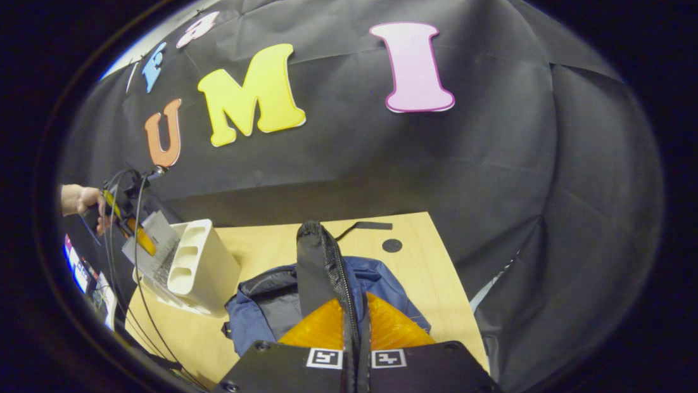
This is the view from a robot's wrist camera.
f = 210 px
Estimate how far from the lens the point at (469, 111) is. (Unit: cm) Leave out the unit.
42.4
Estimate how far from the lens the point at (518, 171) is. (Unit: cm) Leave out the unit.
46.3
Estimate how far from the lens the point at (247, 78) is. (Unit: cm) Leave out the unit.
46.2
